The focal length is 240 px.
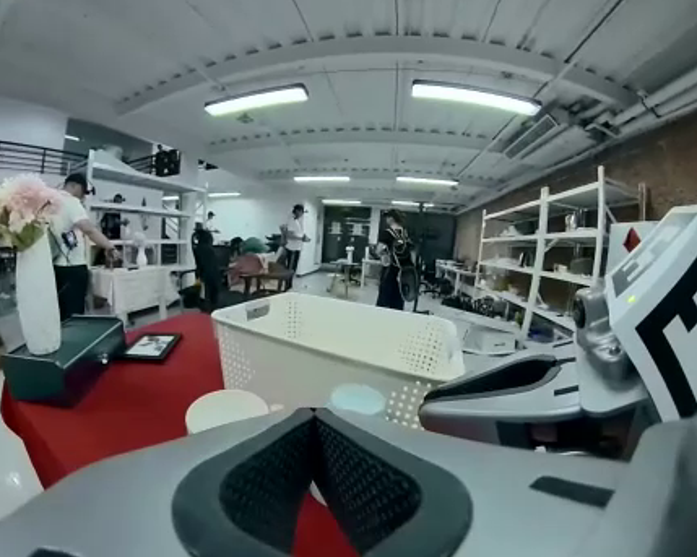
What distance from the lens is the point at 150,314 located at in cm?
253.8

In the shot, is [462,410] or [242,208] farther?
[242,208]

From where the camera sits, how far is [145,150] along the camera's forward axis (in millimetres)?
3352

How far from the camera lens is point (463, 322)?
2868mm

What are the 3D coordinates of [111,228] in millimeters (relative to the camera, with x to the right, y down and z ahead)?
(-2916, -681, 2207)

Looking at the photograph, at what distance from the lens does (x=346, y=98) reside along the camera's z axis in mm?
2634

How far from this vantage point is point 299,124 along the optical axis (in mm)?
3330

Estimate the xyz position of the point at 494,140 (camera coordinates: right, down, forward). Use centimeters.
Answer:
(214.8, -197.8, 313.4)

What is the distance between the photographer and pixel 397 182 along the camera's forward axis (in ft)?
16.395

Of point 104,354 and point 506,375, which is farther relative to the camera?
point 104,354

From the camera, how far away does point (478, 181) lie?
4733mm

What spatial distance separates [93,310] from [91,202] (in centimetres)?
115.9

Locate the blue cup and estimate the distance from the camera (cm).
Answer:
(359, 398), 21.8 cm

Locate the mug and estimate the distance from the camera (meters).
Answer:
[226, 410], 0.205 meters

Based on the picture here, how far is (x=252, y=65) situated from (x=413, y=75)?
1.579 meters

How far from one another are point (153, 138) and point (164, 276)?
2.639 metres

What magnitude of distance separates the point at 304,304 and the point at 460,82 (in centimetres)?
285.2

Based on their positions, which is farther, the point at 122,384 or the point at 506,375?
the point at 122,384

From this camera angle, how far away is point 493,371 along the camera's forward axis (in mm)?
151
